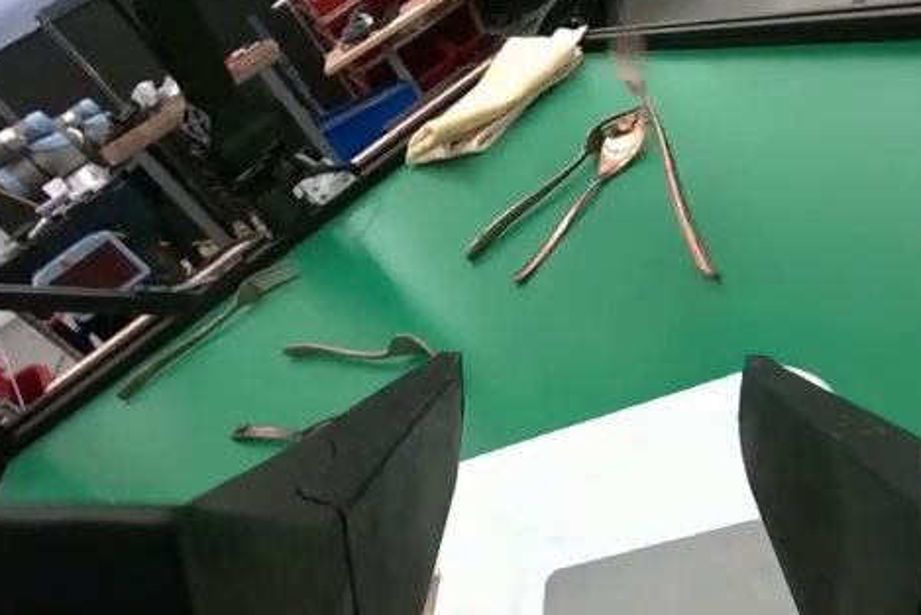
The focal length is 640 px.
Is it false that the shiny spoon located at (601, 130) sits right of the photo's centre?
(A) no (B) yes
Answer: (A)
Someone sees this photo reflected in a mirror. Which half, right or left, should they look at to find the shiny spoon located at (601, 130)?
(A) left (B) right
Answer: (A)
